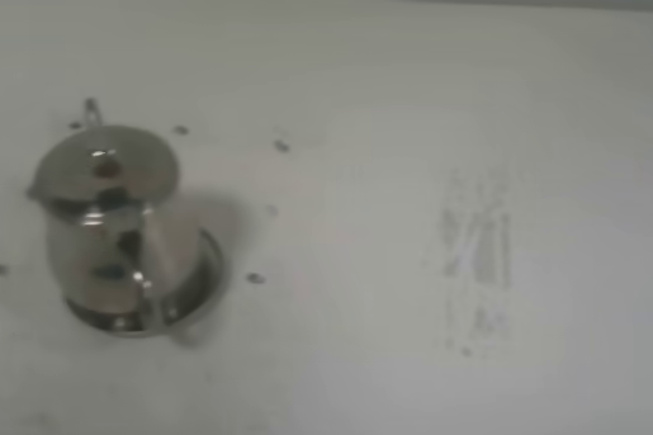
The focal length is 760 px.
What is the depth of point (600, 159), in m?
0.56
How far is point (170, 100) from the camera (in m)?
0.60
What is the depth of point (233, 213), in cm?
52.3
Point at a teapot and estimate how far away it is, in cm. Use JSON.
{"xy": [117, 228], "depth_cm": 38.9}
